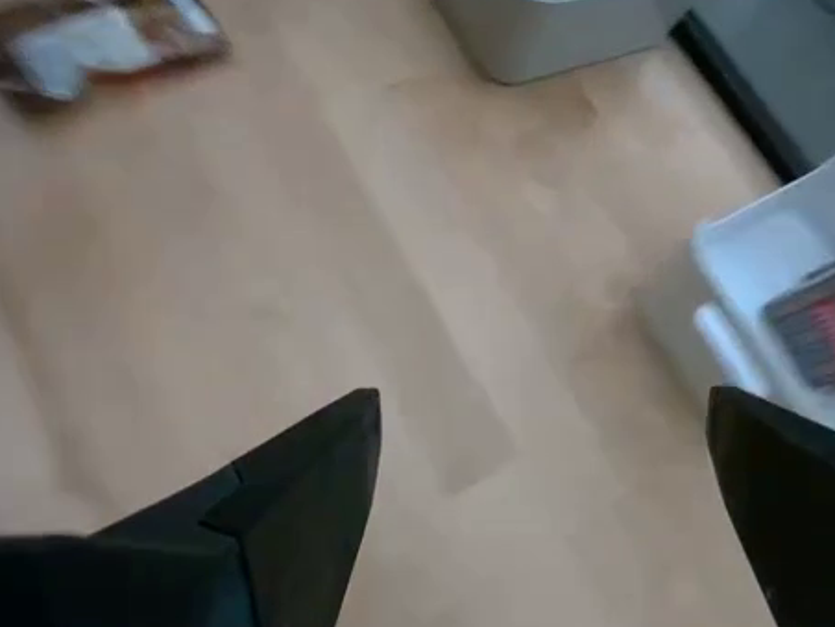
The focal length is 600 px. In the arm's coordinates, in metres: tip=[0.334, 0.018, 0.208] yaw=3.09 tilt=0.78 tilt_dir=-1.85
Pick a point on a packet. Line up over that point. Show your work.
Packet: pixel (95, 39)
Spot straight below the gripper: (420, 504)
Offset right in the image: about -0.200 m
Offset up in the image: about 0.246 m
Image right, in the arm's axes = (cos(yaw), sin(yaw)) = (cos(3.09), sin(3.09)) = (-0.999, 0.052)
Image up, in the arm's axes = (-sin(yaw), cos(yaw)) = (-0.052, -0.999)
Move = offset right * image right + offset up * image up = -0.200 * (-0.999, 0.052) + 0.246 * (-0.052, -0.999) = (0.187, -0.256) m
New position = tip + move = (0.334, 0.018) + (0.187, -0.256) = (0.521, -0.238) m
Distance to move = sqrt(0.187^2 + (-0.256)^2) = 0.317 m
Lined up before moving (within 0.02 m)? 0.317 >= 0.02, so no
